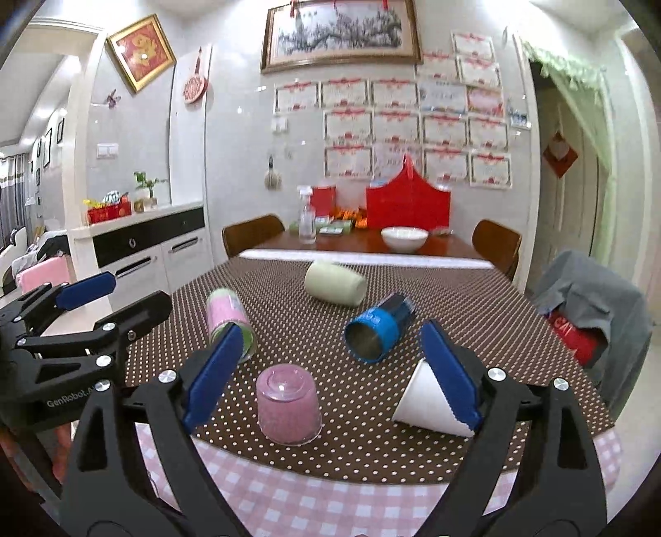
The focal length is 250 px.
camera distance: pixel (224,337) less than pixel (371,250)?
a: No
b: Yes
b
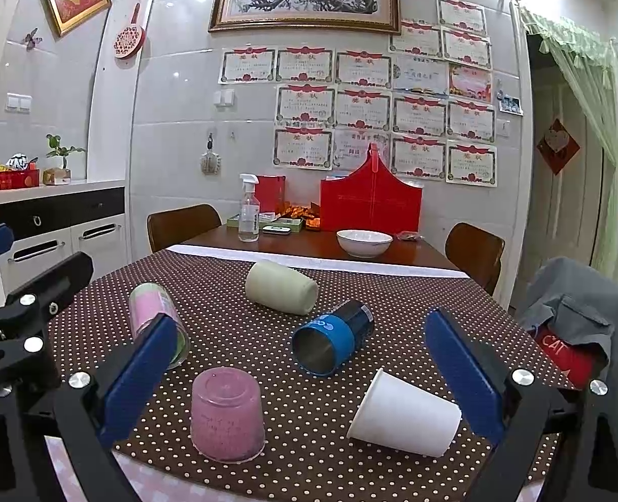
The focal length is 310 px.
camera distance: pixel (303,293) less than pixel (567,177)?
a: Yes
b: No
a
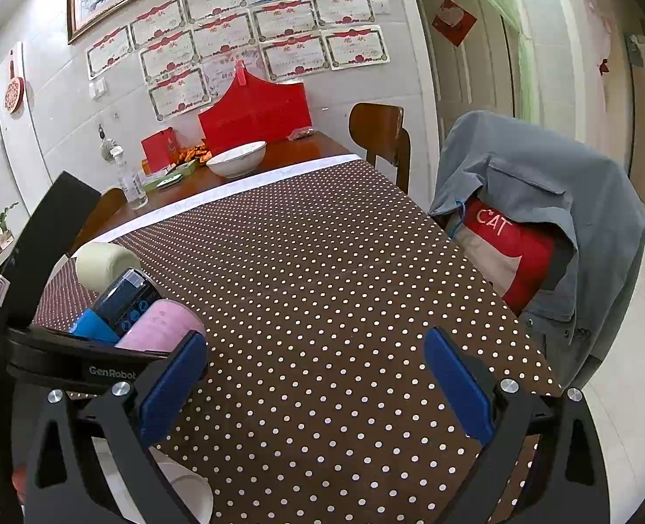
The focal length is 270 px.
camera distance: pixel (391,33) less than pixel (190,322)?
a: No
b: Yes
a
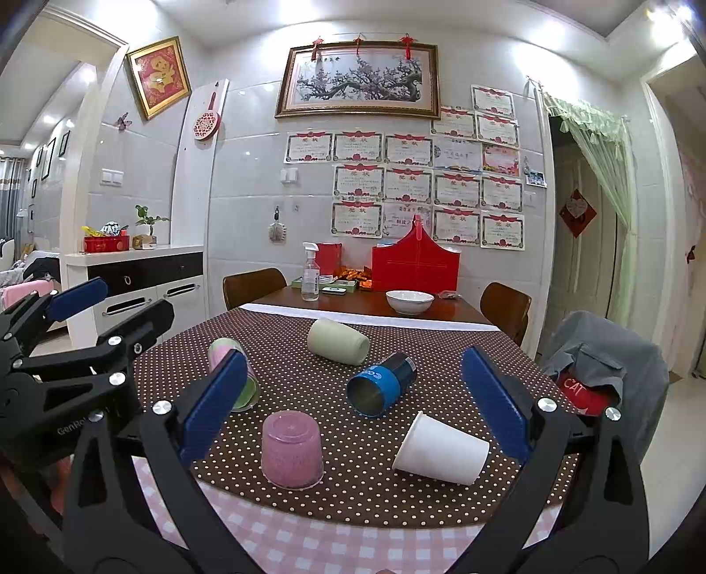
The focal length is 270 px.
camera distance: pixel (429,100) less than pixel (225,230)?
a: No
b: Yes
b
